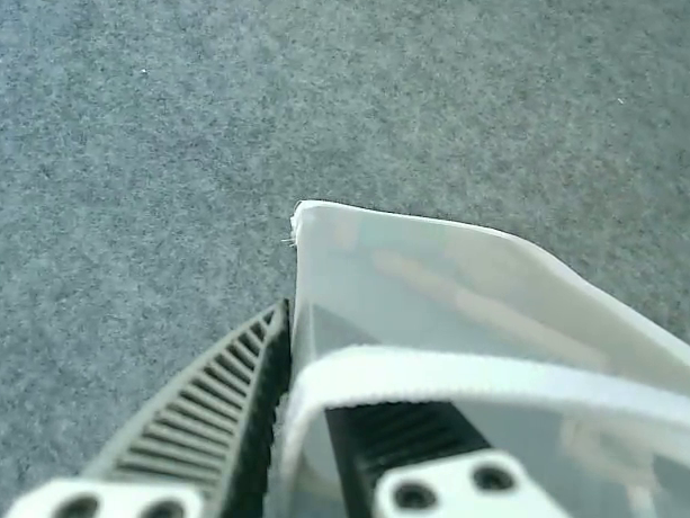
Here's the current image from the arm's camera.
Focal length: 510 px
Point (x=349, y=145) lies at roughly 11 in from the camera.
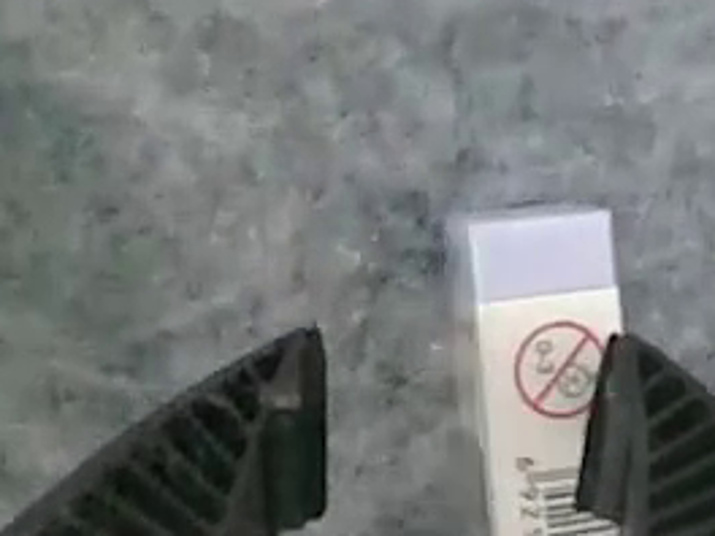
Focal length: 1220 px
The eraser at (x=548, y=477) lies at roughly 5 in from the camera.
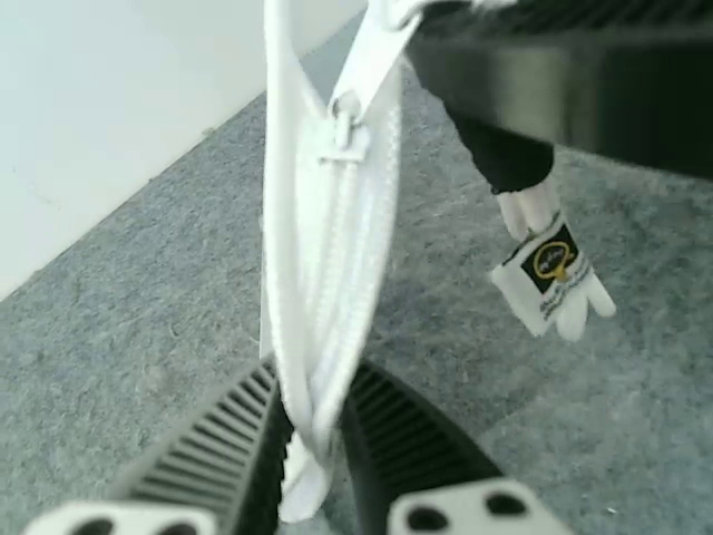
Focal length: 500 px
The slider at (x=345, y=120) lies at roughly 4 in from the camera.
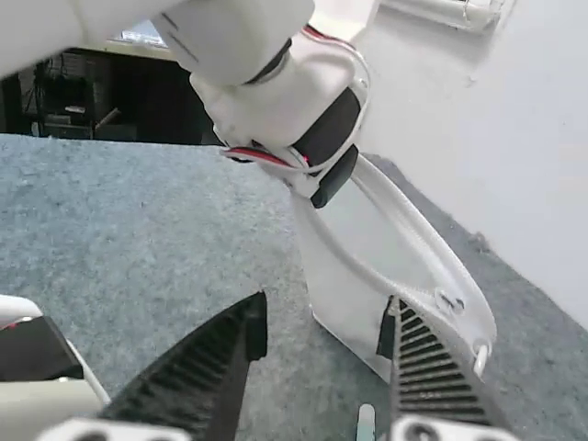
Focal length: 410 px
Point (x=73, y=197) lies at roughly 16 in from the camera.
